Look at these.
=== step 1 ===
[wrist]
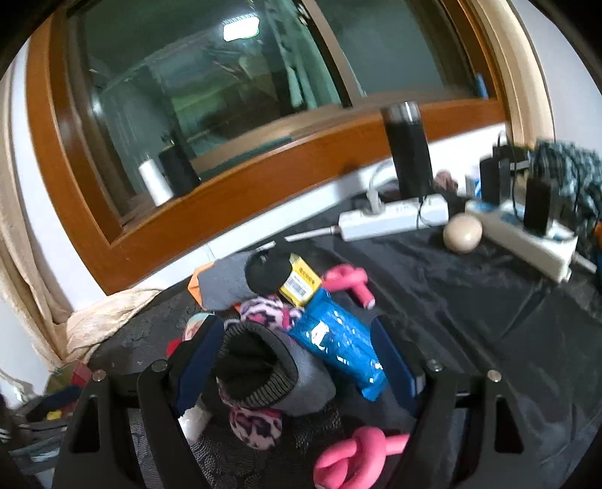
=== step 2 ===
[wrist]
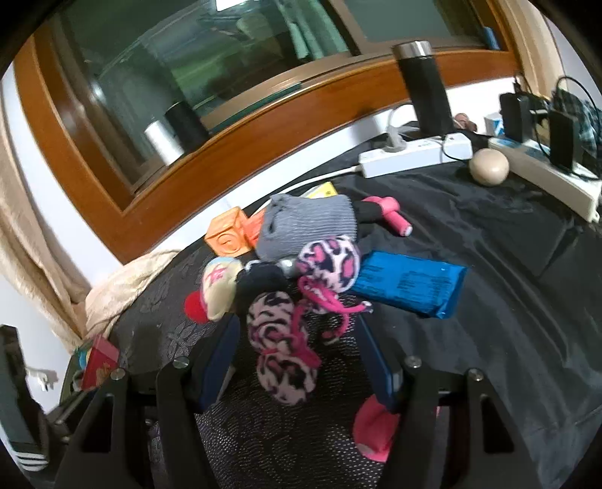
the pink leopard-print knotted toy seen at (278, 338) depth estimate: 14.4 centimeters
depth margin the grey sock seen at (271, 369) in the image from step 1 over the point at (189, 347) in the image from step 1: 4.8 centimeters
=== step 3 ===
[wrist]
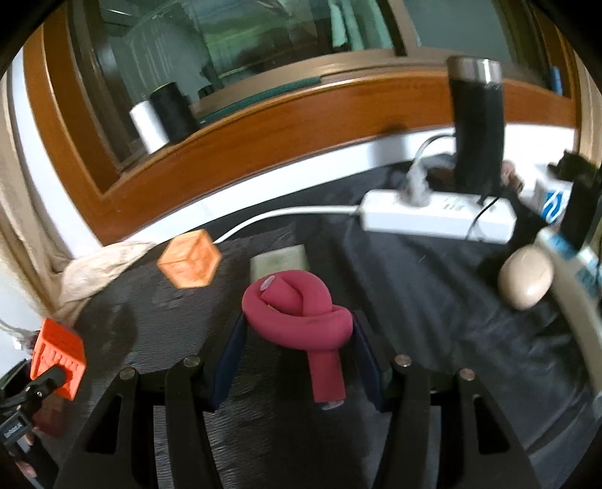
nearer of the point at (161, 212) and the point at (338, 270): The point at (338, 270)
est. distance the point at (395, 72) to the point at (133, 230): 59.9 centimeters
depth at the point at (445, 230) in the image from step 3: 21.0 centimeters
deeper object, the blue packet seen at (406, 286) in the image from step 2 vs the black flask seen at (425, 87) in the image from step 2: The black flask
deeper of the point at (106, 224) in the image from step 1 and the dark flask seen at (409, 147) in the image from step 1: The point at (106, 224) in the image from step 1
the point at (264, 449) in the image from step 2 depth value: 12.6 centimeters
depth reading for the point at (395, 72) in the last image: 27.3 centimeters
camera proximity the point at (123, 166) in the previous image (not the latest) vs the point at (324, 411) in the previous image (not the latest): The point at (324, 411) in the previous image (not the latest)
